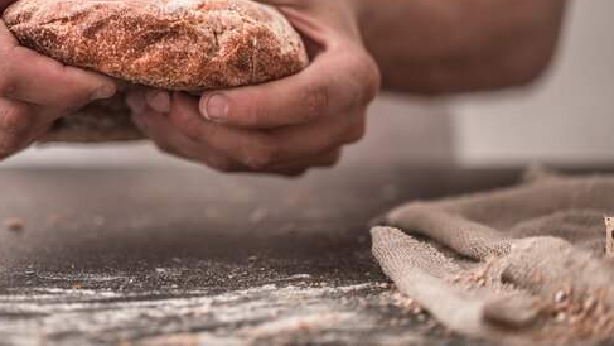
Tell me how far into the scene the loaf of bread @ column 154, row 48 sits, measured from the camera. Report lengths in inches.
approximately 26.2 in

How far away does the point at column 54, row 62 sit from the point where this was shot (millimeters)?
approximately 671 mm

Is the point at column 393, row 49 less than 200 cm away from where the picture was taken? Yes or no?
yes

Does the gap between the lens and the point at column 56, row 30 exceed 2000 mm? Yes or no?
no

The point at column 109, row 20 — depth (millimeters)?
approximately 665 mm

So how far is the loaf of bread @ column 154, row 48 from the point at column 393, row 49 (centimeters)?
approximately 35.7 cm

